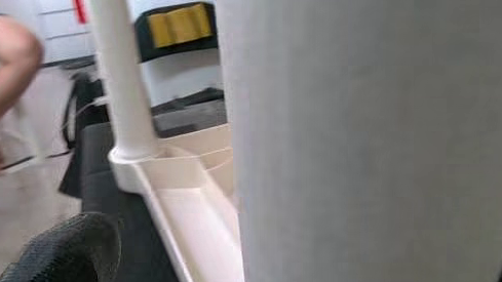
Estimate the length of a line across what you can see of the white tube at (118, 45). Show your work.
Real size ≈ 3.2 cm
Edge pixels: (98, 49), (135, 43)
Size in pixels = √((135 − 98)² + (49 − 43)²) = 37 px
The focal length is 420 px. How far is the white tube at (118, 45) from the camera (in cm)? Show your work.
Depth = focal length × real size / size in pixels = 420 × 3.2 / 37 = 36.3 cm
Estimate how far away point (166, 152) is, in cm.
38.0
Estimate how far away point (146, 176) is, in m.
0.359
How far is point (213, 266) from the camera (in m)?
0.266
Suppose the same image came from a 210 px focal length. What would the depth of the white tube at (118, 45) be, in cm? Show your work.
Depth = focal length × real size / size in pixels = 210 × 3.2 / 37 = 18.2 cm
